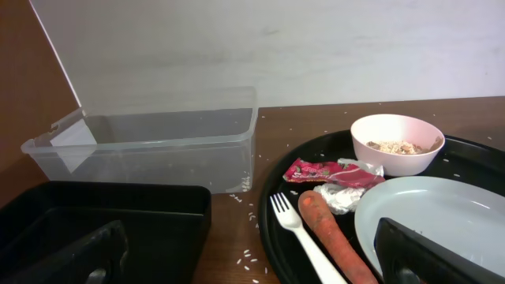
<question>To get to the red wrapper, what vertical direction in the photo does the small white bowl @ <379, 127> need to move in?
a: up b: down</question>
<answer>b</answer>
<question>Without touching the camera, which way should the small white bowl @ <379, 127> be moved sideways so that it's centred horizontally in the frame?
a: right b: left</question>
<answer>b</answer>
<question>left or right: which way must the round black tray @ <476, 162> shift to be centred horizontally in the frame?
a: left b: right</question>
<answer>a</answer>
